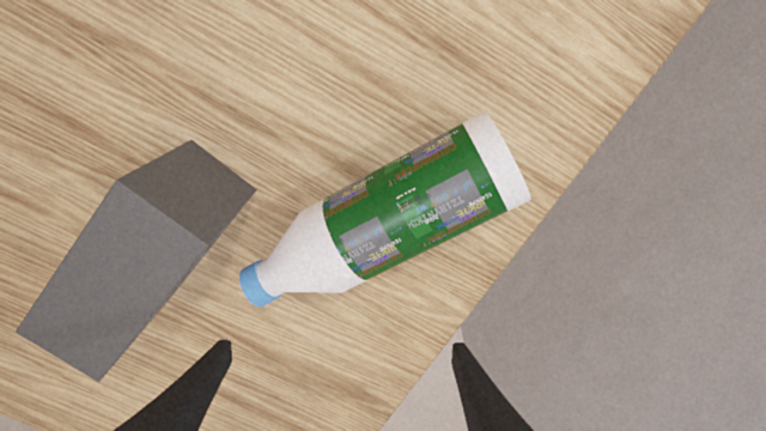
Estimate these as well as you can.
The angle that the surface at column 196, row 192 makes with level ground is 90 degrees.
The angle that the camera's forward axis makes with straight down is 22 degrees.
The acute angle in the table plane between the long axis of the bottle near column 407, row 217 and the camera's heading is 55 degrees.
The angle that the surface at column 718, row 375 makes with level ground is 90 degrees.
